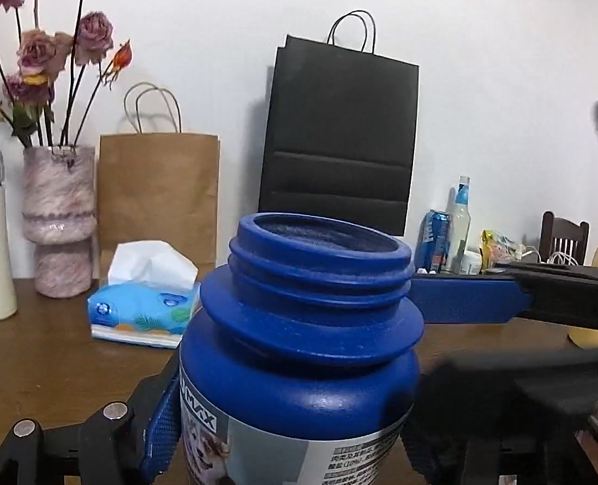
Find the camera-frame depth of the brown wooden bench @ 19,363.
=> 26.1 centimetres
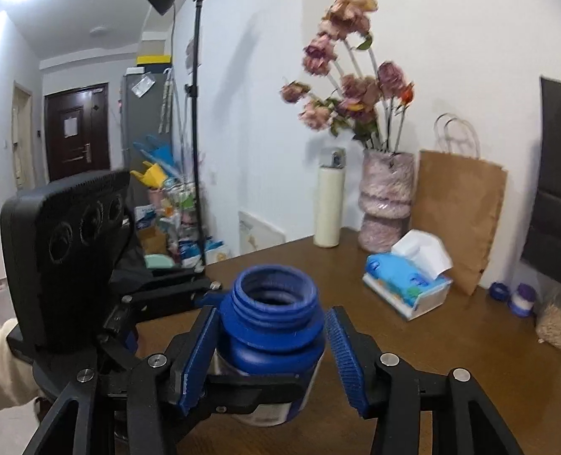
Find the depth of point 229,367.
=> 10.8 centimetres
